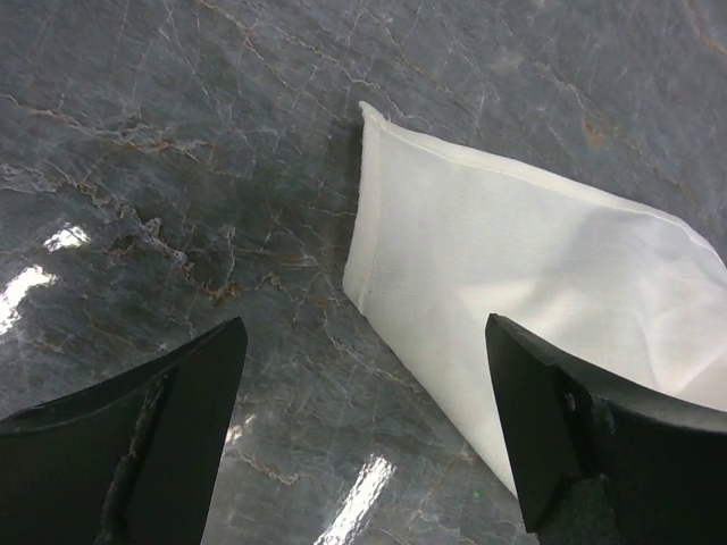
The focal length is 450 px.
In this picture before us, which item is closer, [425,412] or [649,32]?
[425,412]

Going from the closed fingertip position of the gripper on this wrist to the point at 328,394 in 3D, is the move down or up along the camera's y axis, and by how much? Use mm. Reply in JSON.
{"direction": "down", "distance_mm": 31}

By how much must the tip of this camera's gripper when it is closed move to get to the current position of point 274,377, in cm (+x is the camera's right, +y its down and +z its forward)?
(-3.6, 2.2, 2.4)

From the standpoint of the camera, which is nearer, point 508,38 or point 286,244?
point 286,244

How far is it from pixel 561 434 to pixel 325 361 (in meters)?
0.108

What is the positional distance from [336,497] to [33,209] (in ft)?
0.505

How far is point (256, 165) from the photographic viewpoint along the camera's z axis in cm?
16.7

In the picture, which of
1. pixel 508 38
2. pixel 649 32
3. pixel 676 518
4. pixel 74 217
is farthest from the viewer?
pixel 649 32

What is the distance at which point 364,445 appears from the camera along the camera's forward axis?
0.634 feet

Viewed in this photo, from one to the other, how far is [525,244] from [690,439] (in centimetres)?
19.1

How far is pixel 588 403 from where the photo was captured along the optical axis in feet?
0.268

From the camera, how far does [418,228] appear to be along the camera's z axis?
20.4 centimetres

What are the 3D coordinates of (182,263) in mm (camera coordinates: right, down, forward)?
(-66, -4, 155)

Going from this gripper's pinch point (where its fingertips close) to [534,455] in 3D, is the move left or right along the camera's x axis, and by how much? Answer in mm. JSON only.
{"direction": "right", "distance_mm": 42}

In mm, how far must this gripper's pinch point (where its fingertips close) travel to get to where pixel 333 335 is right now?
39

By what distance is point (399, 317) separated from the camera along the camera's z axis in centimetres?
20.0

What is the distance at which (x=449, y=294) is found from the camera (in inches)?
8.43

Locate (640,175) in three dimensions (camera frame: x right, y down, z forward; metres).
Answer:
(0.178, -0.065, 0.291)

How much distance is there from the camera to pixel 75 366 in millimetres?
140

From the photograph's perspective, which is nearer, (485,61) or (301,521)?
(301,521)

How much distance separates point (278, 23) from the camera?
0.170 meters

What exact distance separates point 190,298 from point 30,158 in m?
0.063

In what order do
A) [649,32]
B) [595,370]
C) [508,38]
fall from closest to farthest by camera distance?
[595,370] → [508,38] → [649,32]

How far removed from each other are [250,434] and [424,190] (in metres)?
0.127

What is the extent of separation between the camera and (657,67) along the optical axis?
29.8 cm

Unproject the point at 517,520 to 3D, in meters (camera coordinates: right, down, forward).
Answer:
(0.081, 0.135, 0.242)

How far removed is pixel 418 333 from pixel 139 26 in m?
0.160
